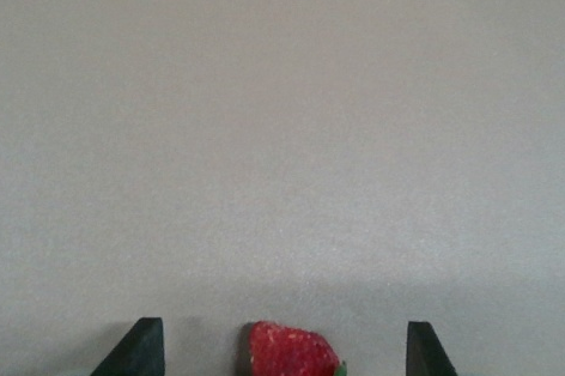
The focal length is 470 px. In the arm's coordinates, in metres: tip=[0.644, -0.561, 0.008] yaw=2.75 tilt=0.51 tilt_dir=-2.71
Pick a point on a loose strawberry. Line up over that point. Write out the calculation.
Loose strawberry: at (295, 373)
Spot straight below the gripper: (285, 351)
Gap right in the picture: about 0.000 m
Gap up in the picture: about -0.005 m
Picture right, in the arm's axes = (cos(yaw), sin(yaw)) = (cos(2.75), sin(2.75)) = (-0.924, 0.382)
Picture up, in the arm's axes = (-sin(yaw), cos(yaw)) = (-0.382, -0.924)
Move = gap right * picture right + gap up * picture up = 0.000 * (-0.924, 0.382) + (-0.005) * (-0.382, -0.924) = (0.002, 0.005) m
New position = tip + move = (0.644, -0.561) + (0.002, 0.005) = (0.646, -0.556) m
Distance to move = sqrt(0.002^2 + 0.005^2) = 0.005 m
Lined up to begin with (within 0.02 m)? 0.005 < 0.02, so yes
